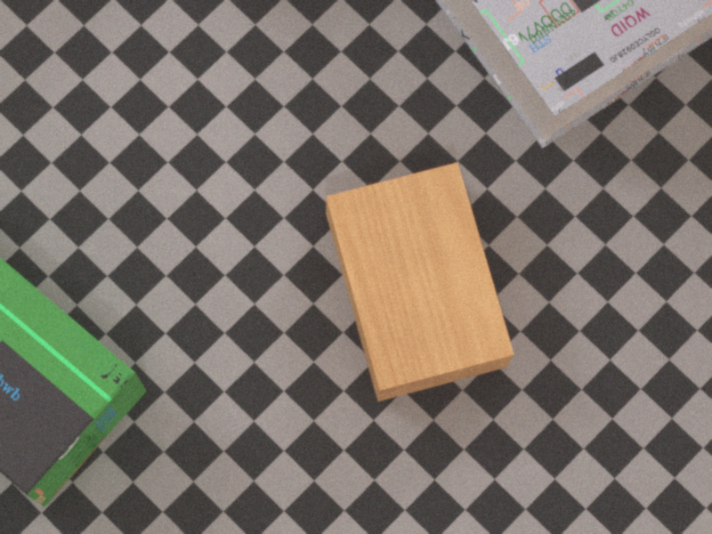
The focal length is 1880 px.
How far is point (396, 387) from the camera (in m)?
0.555
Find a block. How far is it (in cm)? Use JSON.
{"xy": [418, 281], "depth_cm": 55.9}
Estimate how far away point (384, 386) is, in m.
0.552
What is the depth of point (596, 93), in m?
0.578
